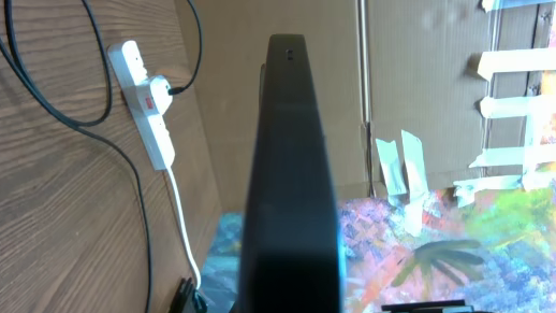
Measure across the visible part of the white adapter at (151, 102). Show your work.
Real size: about 20.3 cm
Endpoints: (126, 42), (174, 157)
Size in the image = sqrt((174 - 126)^2 + (157 - 42)^2) = 125 px
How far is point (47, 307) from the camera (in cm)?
32.7
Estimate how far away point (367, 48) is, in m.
0.850
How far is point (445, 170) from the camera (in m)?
0.946
